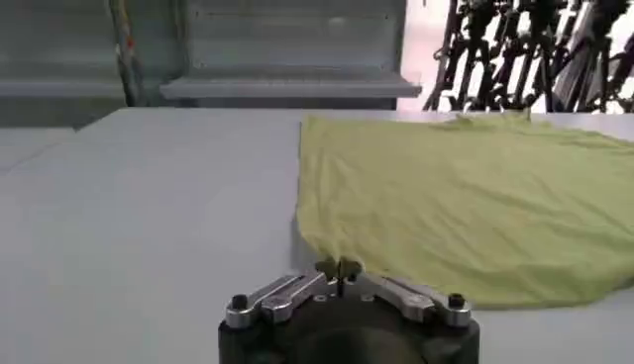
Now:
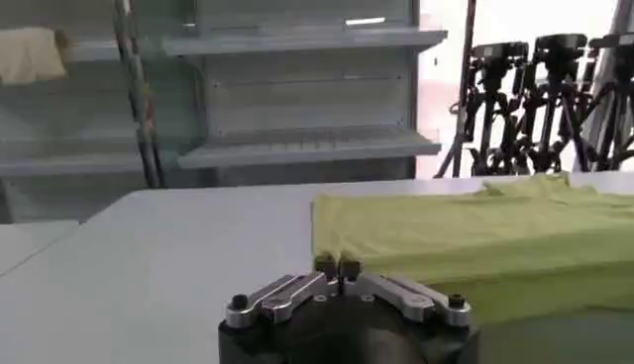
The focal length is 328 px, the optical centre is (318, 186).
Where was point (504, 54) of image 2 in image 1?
[491, 0]
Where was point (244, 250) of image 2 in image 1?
[239, 156]
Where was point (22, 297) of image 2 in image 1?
[37, 182]
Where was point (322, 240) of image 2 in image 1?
[310, 151]
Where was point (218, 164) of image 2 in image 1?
[200, 95]
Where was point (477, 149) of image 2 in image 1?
[456, 97]
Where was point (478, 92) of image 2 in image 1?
[463, 38]
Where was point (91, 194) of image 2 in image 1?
[65, 123]
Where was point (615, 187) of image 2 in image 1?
[569, 124]
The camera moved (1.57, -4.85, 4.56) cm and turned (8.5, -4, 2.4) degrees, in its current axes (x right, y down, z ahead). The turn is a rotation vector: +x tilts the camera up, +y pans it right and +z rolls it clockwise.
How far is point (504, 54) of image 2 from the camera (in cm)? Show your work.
Same point in image 1: (491, 0)
Lens distortion: small
With the camera's turn undone = (491, 0) rotated by (-8.5, 4, -2.4) degrees = (501, 47)
Disparity in y = 47 - 54 = -7 px, too small to triangulate
Estimated depth ≈ 110.7 cm
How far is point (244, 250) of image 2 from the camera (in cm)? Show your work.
Same point in image 1: (239, 156)
Lens distortion: small
With the camera's turn undone = (239, 156) rotated by (-8.5, 4, -2.4) degrees = (263, 208)
Disparity in y = 208 - 250 = -42 px
Pixels from centre = 208 - 186 = 22 px
Depth = (focal length * move down - pixels from centre * move ahead) / disparity = (328 * (-4.85) - 22 * 4.56) / (-42) = (-1590.8 - 100.32) / (-42) = -1691.12 / (-42) = 40.3 cm
